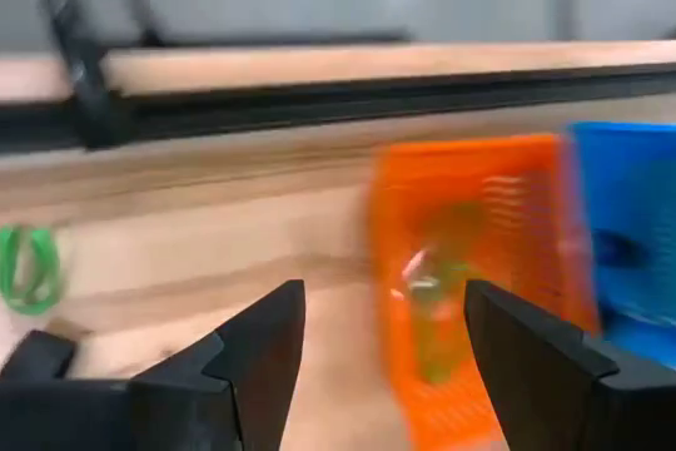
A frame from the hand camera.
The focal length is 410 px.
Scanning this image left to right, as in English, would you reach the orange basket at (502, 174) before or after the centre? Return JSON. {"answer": "after"}
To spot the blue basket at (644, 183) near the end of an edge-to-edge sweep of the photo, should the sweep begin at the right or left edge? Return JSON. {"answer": "left"}
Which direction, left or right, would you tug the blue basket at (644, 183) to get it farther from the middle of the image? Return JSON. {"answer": "right"}
